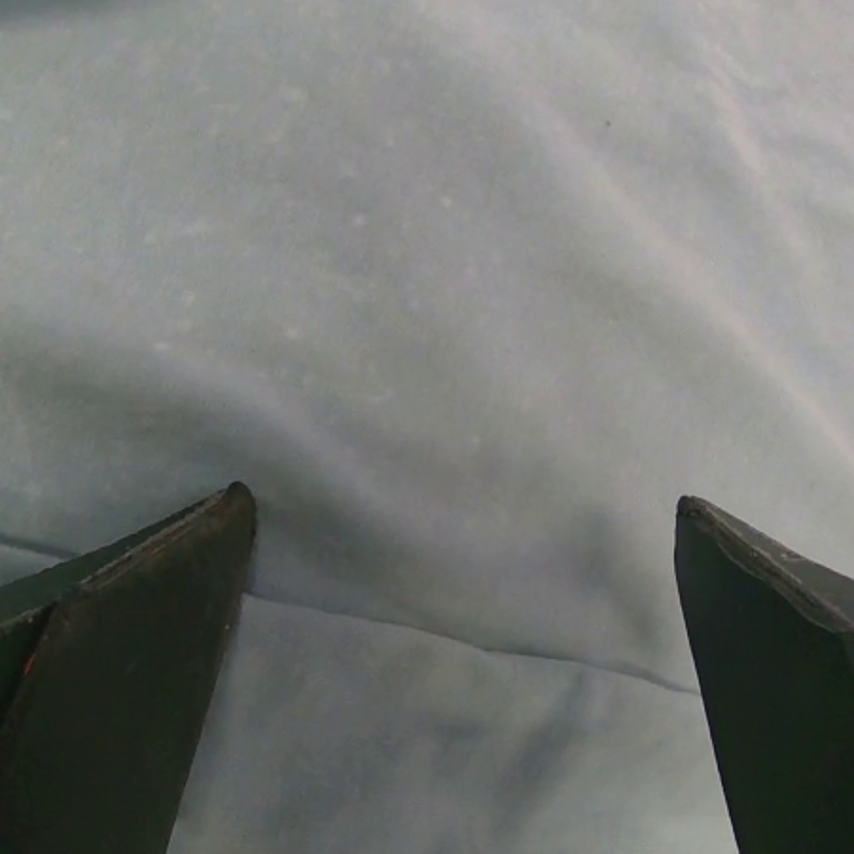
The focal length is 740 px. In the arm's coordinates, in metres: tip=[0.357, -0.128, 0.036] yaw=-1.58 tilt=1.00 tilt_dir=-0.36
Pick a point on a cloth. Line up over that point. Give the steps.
Cloth: pixel (480, 260)
Going straight down, the gripper lands at: (413, 501)
Error right in the image ≈ 0.015 m
Error up in the image ≈ 0.057 m
Image right, in the arm's axes = (cos(yaw), sin(yaw)) = (cos(-1.58), sin(-1.58)) = (-0.009, -1.000)
Image up, in the arm's axes = (-sin(yaw), cos(yaw)) = (1.000, -0.009)
Move = error right * image right + error up * image up = 0.015 * (-0.009, -1.000) + 0.057 * (1.000, -0.009) = (0.057, -0.016) m
New position = tip + move = (0.357, -0.128) + (0.057, -0.016) = (0.414, -0.144) m
Length of the move = sqrt(0.057^2 + (-0.016)^2) = 0.059 m
Lined up to begin with (within 0.02 m)? 0.059 >= 0.02, so no
